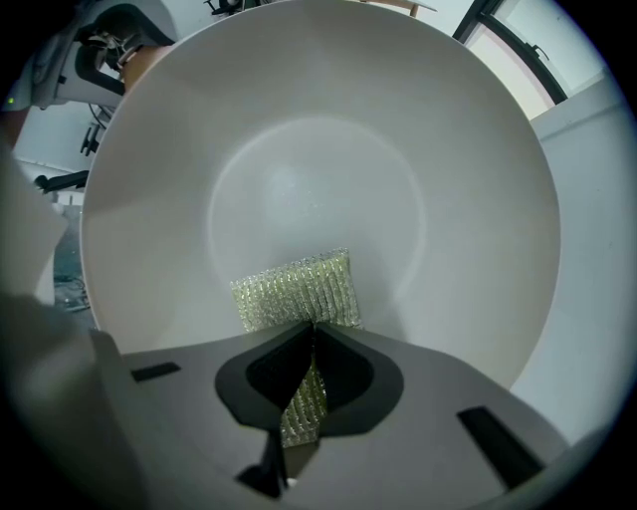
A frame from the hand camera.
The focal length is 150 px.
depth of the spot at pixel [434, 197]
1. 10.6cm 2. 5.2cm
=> 1
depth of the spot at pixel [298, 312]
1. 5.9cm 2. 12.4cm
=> 2
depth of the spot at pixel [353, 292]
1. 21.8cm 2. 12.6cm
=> 2
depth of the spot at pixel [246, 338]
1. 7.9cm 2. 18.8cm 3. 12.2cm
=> 1
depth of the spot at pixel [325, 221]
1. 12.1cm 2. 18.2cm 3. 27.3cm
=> 1
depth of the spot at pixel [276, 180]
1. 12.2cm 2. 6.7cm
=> 1
